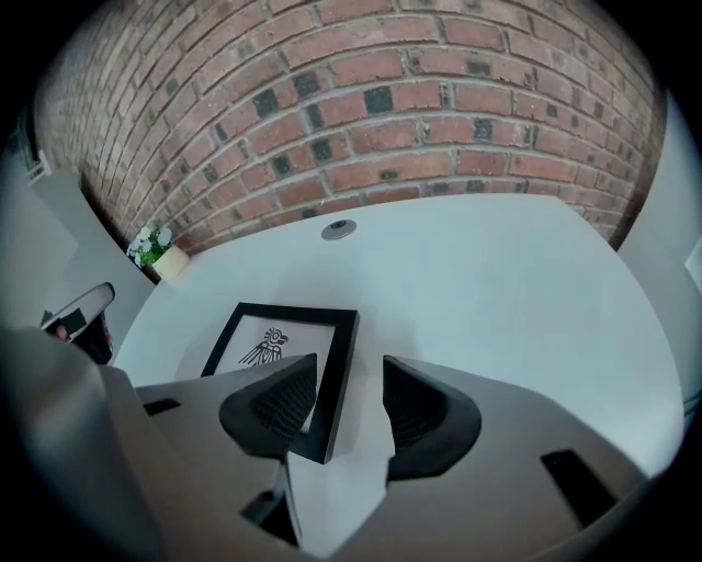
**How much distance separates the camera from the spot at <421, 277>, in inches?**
6.5 in

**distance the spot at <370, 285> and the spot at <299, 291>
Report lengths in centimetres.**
8.5 cm

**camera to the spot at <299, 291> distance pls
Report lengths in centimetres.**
19.6 cm

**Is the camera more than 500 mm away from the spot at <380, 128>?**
no

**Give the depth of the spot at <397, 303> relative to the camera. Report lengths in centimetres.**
15.4 cm

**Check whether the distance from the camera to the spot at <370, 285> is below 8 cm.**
no

